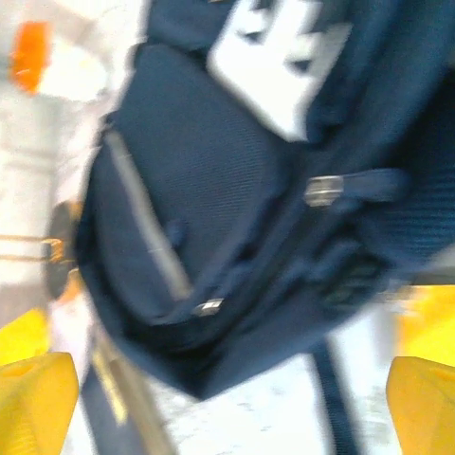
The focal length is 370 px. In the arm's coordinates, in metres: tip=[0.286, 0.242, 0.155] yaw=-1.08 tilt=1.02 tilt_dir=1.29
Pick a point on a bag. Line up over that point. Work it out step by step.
Bag: at (240, 190)
Going straight down, the gripper lands at: (436, 344)
Gap right in the picture ~ -0.068 m
Gap up in the picture ~ 0.078 m
Picture right, in the arm's axes = (cos(yaw), sin(yaw)) = (cos(-1.08), sin(-1.08)) = (0.471, -0.882)
Picture up, in the arm's axes = (-sin(yaw), cos(yaw)) = (0.882, 0.471)
Move = gap right * picture right + gap up * picture up = -0.068 * (0.471, -0.882) + 0.078 * (0.882, 0.471) = (0.037, 0.097) m
Target = tip + move = (0.286, 0.242) + (0.037, 0.097) = (0.323, 0.339) m
Distance to move = sqrt(0.037**2 + 0.097**2) = 0.104 m
Lined up to begin with (within 0.02 m)? 0.104 >= 0.02, so no
